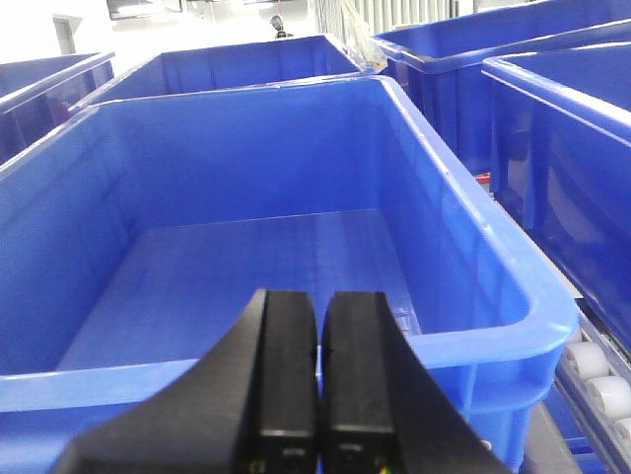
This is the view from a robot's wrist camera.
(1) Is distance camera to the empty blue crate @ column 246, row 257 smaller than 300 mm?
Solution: No.
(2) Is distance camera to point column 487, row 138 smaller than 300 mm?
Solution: No.
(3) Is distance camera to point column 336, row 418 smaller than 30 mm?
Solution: No.
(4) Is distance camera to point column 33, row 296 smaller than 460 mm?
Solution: Yes.
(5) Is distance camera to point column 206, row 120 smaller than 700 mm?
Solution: Yes.
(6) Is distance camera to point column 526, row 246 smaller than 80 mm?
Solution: No.
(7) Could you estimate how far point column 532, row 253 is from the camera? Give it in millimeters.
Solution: Roughly 200 mm.
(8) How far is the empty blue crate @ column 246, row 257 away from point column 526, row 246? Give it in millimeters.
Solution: Estimated: 344 mm.
